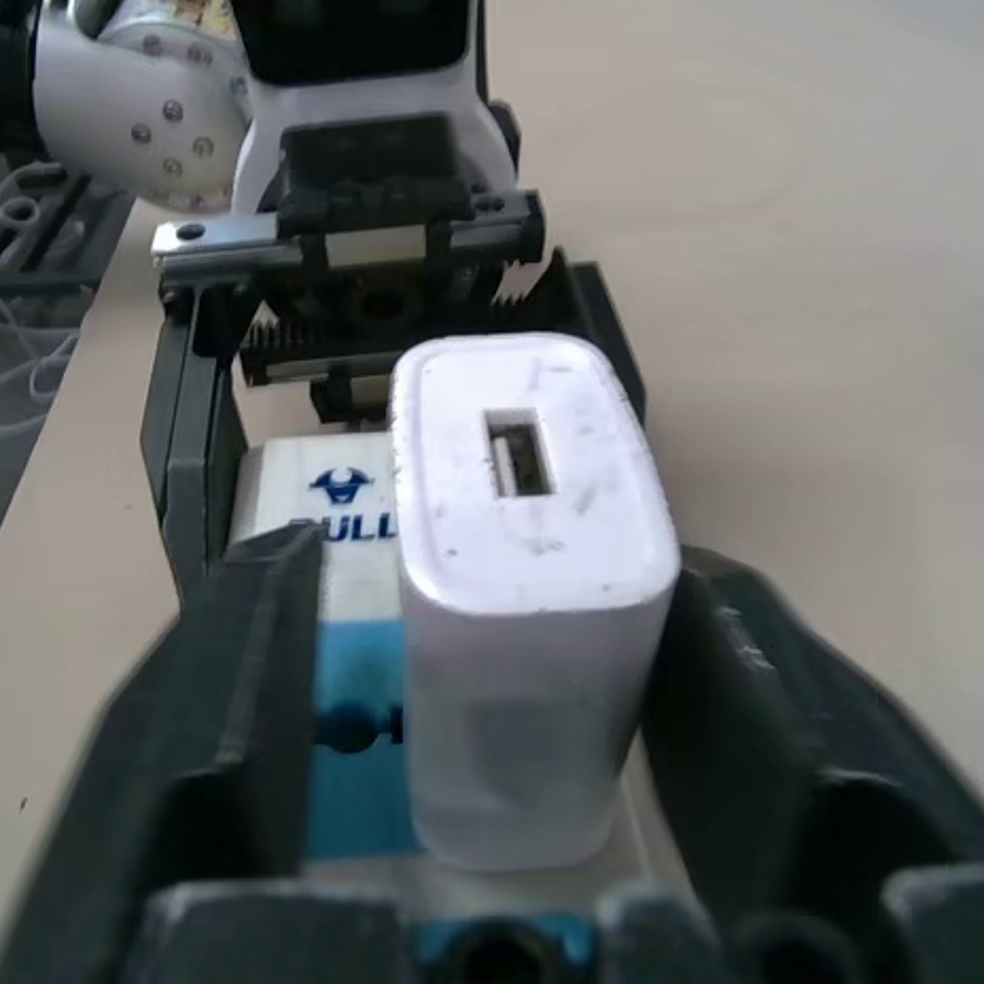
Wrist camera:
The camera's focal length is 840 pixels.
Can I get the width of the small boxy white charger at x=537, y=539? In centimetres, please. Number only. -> 2.4
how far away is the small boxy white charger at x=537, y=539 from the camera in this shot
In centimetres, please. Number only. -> 7.7
